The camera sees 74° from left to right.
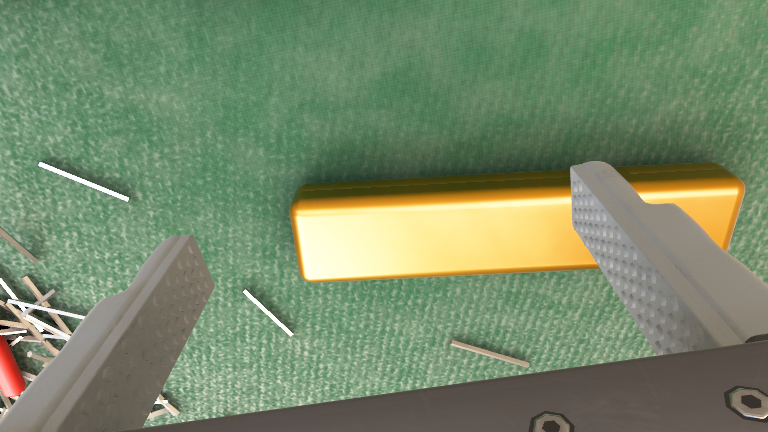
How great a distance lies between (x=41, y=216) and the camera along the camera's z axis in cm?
46.0

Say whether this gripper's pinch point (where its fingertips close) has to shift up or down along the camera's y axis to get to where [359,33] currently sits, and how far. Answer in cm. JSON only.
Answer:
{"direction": "up", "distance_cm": 14.2}

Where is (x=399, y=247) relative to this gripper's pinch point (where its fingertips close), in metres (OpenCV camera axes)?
(0.013, 0.022, 0.263)

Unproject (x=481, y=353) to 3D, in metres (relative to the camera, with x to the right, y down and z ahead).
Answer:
(0.100, 0.141, 0.523)

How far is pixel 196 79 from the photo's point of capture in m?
0.402

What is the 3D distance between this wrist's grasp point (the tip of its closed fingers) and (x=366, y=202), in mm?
249

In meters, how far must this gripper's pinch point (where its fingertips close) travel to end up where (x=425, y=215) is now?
0.251

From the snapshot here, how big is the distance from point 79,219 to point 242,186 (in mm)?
155

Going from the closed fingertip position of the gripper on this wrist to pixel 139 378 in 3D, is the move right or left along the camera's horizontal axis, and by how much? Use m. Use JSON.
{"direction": "left", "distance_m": 0.055}

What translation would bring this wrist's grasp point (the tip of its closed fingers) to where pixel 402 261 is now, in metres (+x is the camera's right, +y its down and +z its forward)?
(0.016, 0.034, 0.269)

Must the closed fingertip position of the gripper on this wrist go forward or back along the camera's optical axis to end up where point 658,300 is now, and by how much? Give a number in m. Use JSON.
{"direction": "back", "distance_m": 0.057}

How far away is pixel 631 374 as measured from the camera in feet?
0.197

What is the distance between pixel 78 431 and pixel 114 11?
372 millimetres

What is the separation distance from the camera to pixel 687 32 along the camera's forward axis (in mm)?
385

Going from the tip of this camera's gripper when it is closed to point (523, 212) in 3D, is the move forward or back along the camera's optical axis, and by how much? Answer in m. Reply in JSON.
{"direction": "forward", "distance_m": 0.247}

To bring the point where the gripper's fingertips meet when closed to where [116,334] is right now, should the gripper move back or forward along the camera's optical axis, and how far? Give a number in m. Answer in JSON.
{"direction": "back", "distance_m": 0.039}

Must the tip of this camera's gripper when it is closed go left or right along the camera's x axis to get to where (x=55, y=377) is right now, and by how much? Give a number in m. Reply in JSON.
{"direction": "left", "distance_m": 0.065}

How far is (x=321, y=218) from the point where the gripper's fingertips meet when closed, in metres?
0.255

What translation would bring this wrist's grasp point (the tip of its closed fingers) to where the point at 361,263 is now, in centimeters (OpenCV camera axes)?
(-1.8, 3.5, 27.0)

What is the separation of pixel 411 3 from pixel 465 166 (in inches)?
5.43
